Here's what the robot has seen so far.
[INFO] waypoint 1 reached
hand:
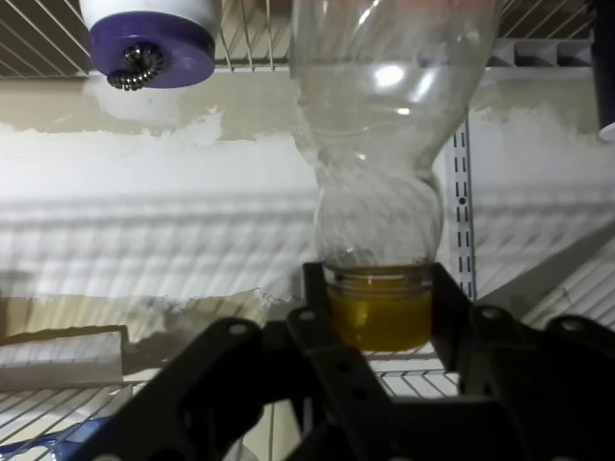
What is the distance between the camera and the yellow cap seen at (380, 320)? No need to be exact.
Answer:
approx. 15 centimeters
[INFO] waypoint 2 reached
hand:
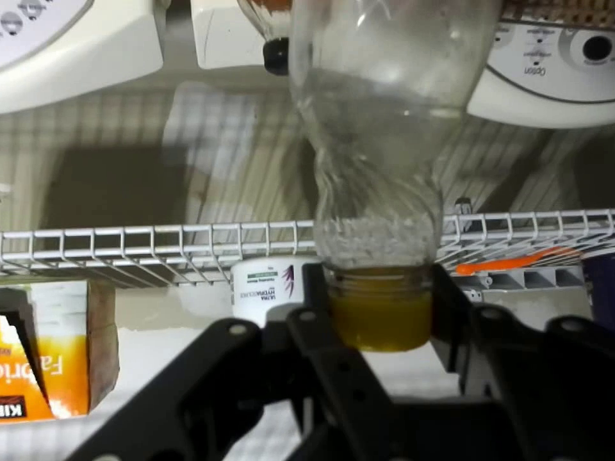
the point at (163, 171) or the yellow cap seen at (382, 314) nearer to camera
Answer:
the yellow cap seen at (382, 314)
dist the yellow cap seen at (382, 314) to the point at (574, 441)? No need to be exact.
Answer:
approx. 8 centimeters
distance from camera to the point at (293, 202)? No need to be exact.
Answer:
approx. 73 centimeters
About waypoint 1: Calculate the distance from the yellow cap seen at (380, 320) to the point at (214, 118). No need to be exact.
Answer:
approx. 52 centimeters
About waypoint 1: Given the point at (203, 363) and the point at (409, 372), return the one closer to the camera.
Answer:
the point at (203, 363)
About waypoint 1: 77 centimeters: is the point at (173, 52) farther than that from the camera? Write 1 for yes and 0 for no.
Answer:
0
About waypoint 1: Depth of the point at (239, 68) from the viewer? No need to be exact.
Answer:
approx. 59 centimeters
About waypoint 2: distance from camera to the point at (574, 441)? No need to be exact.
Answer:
approx. 8 centimeters
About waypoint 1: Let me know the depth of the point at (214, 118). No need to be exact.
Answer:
approx. 61 centimeters
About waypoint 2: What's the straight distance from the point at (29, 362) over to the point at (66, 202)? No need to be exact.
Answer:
approx. 35 centimeters
